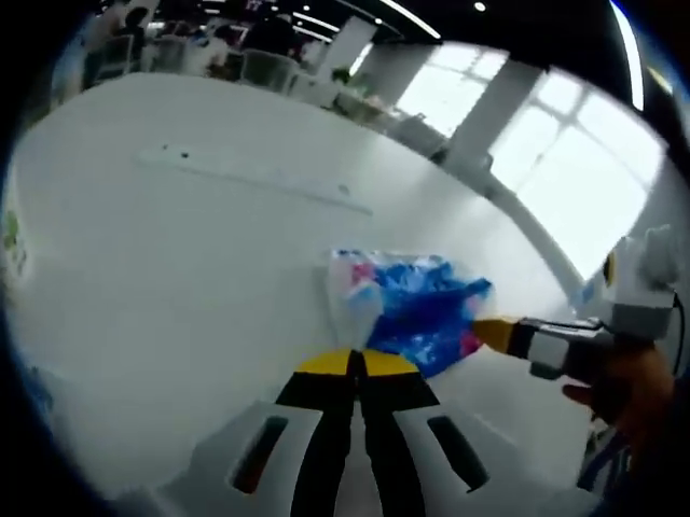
Point (297, 365) appears at a camera distance of 4.4 inches.
Of point (196, 162) and the white table near (174, 280), the one sitting further away is point (196, 162).
The segment joining the white table near (174, 280) and point (383, 60) has a length of 227.2 inches.
Looking at the thin white strip near (254, 181) and the crumpled blue plastic packet near (418, 307), the camera sits closer to the crumpled blue plastic packet.
In this photo, of point (456, 222) and point (225, 107), the one closer to the camera is point (225, 107).
The distance from the camera to point (275, 154) comes out to 10.4 inches.
